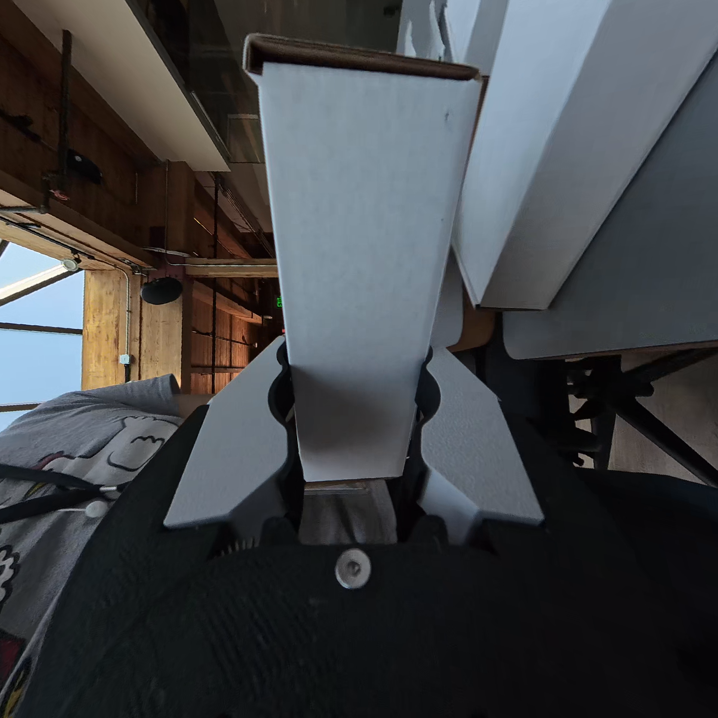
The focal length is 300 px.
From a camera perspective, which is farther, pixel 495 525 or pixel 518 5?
pixel 518 5

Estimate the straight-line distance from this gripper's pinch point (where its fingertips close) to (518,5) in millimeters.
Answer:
199

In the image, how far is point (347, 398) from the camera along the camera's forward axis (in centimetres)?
12.0

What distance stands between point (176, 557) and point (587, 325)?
0.226 meters

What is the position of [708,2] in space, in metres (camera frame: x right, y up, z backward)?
(0.127, 0.129, -0.109)

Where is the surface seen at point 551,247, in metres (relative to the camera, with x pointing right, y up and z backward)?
(0.118, 0.069, -0.185)

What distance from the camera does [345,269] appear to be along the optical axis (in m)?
0.092

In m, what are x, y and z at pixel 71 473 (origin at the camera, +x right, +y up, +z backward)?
(-0.288, -0.115, -0.302)

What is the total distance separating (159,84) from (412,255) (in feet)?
12.738

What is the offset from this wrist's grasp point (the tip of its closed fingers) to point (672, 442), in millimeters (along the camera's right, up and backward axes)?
(721, -204, -538)

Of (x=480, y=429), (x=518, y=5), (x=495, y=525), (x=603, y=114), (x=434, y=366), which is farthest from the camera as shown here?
(x=518, y=5)

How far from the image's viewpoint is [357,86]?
0.226ft

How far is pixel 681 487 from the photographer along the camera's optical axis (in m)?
0.295

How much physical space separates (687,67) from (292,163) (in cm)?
17.2

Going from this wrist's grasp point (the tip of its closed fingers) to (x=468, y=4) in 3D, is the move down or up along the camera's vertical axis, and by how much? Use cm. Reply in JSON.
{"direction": "up", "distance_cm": 26.0}

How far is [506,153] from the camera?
18.0 centimetres

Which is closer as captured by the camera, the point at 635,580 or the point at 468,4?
the point at 635,580

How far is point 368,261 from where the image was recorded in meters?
0.091

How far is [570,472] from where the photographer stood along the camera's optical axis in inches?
2.76

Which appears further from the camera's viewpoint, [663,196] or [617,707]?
[663,196]

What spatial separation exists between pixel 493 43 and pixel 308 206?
266mm

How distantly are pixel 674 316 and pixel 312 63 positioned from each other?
17.4 cm

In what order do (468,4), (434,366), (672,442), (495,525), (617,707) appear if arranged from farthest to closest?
(672,442) → (468,4) → (434,366) → (495,525) → (617,707)

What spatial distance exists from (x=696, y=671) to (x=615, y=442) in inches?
41.03

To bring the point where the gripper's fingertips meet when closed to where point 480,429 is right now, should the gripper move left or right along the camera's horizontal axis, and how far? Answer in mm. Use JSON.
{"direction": "right", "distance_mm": 35}

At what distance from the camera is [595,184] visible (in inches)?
6.20

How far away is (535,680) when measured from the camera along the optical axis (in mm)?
39
